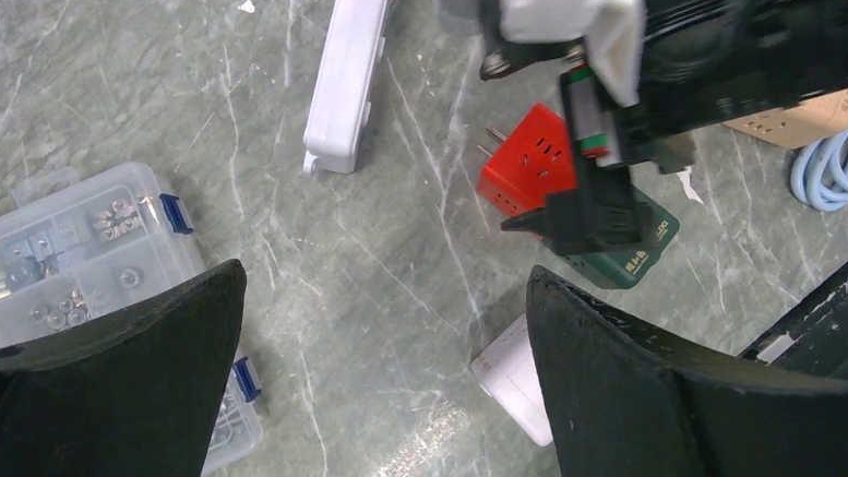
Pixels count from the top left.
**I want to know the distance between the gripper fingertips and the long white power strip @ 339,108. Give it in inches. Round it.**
6 inches

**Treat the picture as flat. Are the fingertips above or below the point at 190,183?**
below

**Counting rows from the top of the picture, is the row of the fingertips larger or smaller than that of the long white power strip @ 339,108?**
larger

